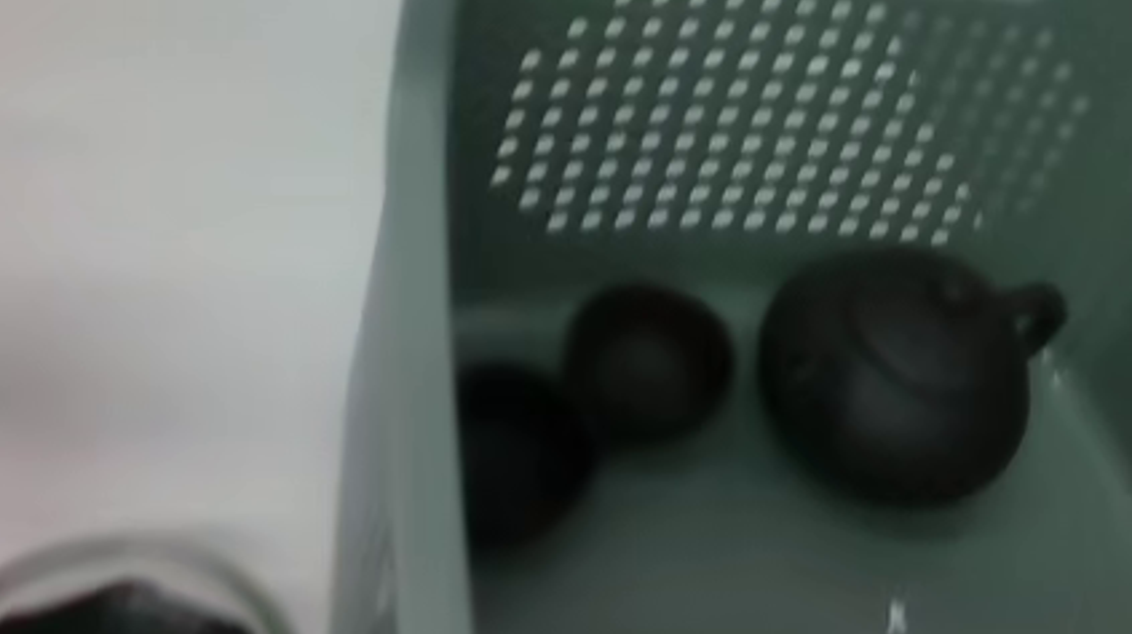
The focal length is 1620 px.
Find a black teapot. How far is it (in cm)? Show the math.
Position in the image: (900, 370)
Endpoints: (761, 377), (1026, 377)
Size in the image = 1026 - 761 = 265 px
Real size ≈ 7.6 cm
Distance from the camera = focal length · real size / size in the image = 1620 · 7.6 / 265 = 46.5 cm
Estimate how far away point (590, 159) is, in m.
0.45
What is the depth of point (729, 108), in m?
0.45
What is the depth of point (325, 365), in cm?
44.9
